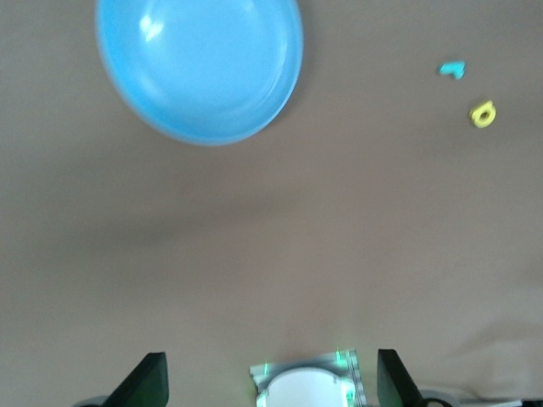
Q: lateral offset of the blue plate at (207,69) from the end effector's fingertips. Tell me briefly.
It's 8.6 cm left.
How far must the end effector move forward until its tips are level with the blue plate? Tell me briefly.
Around 23.4 cm forward.
I'd like to know the vertical offset, gripper frame, from my fingers' line to the blue plate. Tell me briefly.
Just 20.9 cm up.
